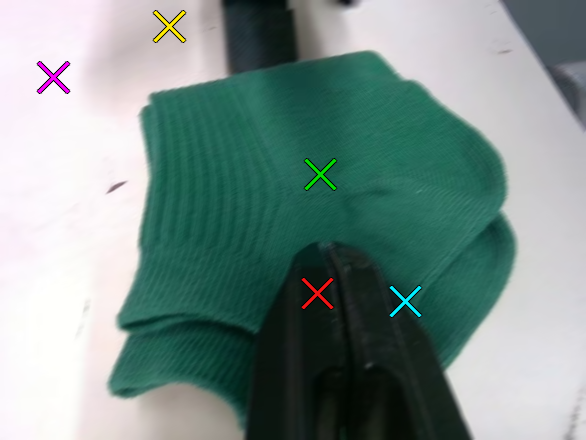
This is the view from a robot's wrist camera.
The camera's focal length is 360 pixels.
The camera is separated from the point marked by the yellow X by 16.0 cm.
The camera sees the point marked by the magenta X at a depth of 15.3 cm.
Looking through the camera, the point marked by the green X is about 10.8 cm away.
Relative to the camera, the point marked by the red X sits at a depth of 6.9 cm.
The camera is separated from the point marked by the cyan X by 8.5 cm.
